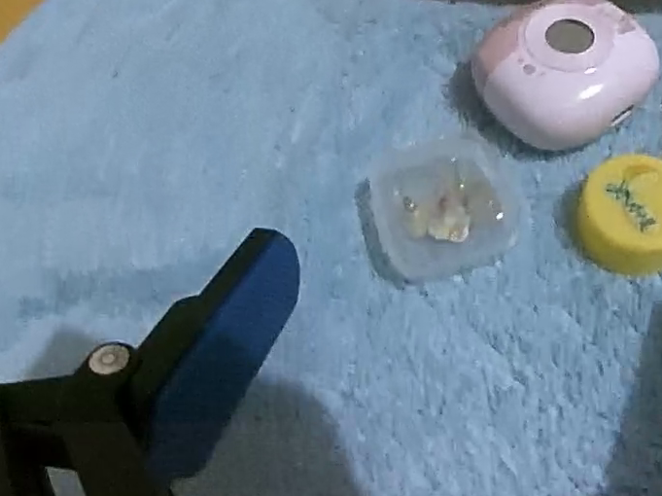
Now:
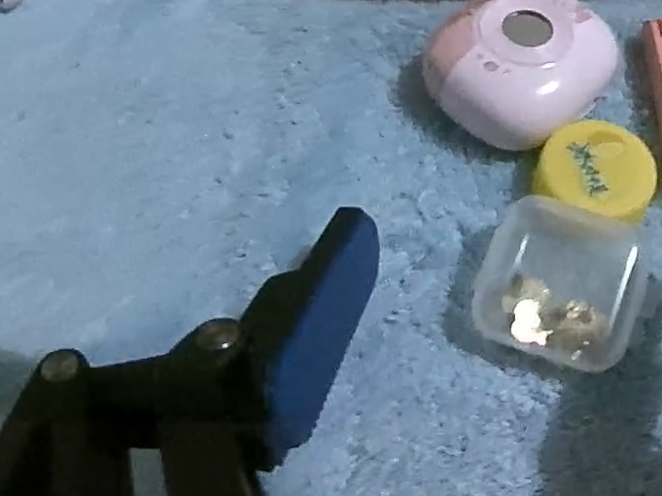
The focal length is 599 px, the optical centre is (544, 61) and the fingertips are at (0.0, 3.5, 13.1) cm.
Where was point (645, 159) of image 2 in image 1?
out of view
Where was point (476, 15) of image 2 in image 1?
[524, 20]
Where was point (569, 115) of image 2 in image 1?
[602, 121]
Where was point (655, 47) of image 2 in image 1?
out of view
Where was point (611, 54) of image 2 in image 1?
[651, 66]
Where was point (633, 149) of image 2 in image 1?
out of view
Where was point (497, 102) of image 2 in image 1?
[532, 103]
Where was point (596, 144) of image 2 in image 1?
[636, 176]
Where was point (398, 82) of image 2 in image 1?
[452, 76]
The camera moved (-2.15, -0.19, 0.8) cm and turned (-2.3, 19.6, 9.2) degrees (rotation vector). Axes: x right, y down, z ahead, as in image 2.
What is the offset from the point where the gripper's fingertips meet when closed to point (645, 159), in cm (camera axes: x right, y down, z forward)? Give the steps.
Same point in image 1: out of view, so can't triangulate
Depth ≈ 13.6 cm
Right of the camera = (x - centre x) * depth / focal length = (645 - 544) * 13.6 / 599 = 2.3 cm
Down from the camera = (y - centre y) * depth / focal length = (159 - 61) * 13.6 / 599 = 2.2 cm
Offset = (right, down, depth) - fingertips = (2.3, 2.2, 13.6) - (0.0, 3.5, 13.1) = (2.3, -1.3, 0.5) cm
If I closed now, would that point be between the fingertips? maybe
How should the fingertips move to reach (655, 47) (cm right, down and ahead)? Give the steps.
Same point in image 1: out of view, so can't triangulate
Depth ≈ 16.6 cm
Right of the camera = (x - centre x) * depth / focal length = (655 - 544) * 16.6 / 599 = 3.1 cm
Down from the camera = (y - centre y) * depth / focal length = (47 - 61) * 16.6 / 599 = -0.4 cm
Offset = (right, down, depth) - fingertips = (3.1, -0.4, 16.6) - (0.0, 3.5, 13.1) = (3.1, -3.9, 3.5) cm
If I closed now, would that point be between the fingertips? no
